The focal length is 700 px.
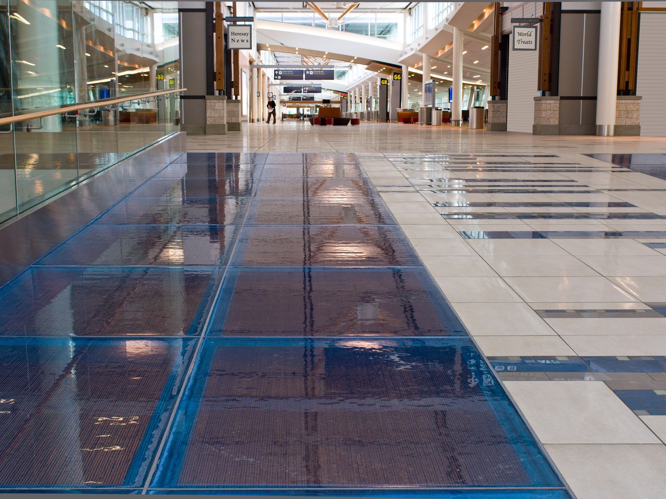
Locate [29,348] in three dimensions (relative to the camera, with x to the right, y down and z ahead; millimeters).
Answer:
(-1296, 424, 3019)

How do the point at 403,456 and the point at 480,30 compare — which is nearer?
the point at 403,456

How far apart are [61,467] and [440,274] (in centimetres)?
274

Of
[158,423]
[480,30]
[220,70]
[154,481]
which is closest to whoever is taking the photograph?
[154,481]

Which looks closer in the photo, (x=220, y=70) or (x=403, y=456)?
(x=403, y=456)

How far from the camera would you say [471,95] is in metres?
69.4

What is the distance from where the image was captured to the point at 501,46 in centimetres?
2883

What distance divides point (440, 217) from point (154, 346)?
12.3 ft

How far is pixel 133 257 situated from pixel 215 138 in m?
15.0

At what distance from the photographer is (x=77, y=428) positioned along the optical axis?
2.26 meters

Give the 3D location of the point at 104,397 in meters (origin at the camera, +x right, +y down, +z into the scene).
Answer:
(-0.81, 0.53, 2.50)

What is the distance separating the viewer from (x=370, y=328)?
3.29 m

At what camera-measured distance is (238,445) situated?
214cm

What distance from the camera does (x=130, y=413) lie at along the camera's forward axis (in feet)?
7.81

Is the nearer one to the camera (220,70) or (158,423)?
(158,423)

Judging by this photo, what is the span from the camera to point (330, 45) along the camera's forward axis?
50.1 metres

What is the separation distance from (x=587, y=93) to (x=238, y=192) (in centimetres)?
1753

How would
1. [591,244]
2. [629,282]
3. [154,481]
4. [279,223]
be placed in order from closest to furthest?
1. [154,481]
2. [629,282]
3. [591,244]
4. [279,223]

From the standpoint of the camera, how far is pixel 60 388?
2.58 m

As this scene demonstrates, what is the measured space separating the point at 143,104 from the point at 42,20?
3.86 m

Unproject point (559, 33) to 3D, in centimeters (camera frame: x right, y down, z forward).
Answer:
(713, -681, 2206)

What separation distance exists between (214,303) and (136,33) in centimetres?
717

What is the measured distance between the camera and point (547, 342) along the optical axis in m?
3.07
